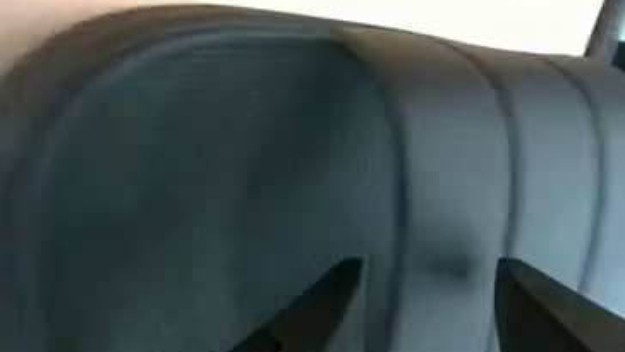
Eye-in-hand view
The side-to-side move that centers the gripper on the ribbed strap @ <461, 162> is 1.0 centimetres right.
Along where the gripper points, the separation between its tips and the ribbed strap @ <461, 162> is 1.2 centimetres.
